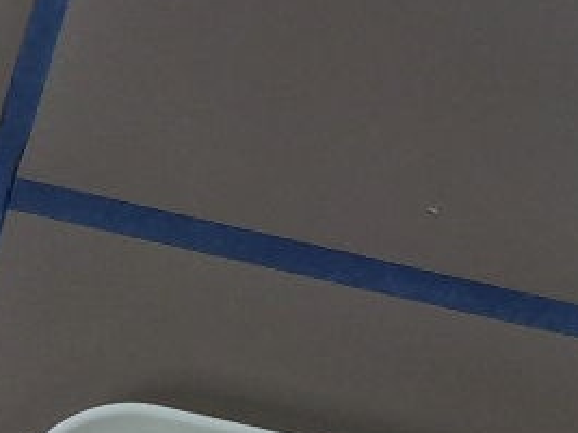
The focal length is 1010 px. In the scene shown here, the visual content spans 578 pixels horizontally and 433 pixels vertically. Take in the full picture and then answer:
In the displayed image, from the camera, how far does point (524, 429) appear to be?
28.9 cm

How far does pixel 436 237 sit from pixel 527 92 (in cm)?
5.5

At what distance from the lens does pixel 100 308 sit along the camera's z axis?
29.7 cm

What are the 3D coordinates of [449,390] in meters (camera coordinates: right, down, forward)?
(0.047, 0.051, 0.291)

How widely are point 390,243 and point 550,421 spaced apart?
7.1 cm

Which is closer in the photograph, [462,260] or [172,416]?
[172,416]

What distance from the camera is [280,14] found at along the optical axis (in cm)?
31.8

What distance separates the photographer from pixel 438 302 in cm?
29.7

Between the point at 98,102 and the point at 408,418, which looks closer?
the point at 408,418

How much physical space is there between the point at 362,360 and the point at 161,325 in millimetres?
60

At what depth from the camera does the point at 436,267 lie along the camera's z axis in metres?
0.300

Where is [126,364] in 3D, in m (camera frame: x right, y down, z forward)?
(-0.047, 0.043, 0.293)

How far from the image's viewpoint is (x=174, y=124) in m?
0.310

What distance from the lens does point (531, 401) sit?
0.953ft

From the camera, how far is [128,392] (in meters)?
0.292

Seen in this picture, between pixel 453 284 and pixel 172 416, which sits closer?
pixel 172 416

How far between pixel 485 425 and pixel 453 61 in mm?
112

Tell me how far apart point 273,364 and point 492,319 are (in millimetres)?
67

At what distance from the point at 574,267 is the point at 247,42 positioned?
0.121 metres

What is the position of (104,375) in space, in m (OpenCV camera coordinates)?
(-0.053, 0.046, 0.293)

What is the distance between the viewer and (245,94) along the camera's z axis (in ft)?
1.024
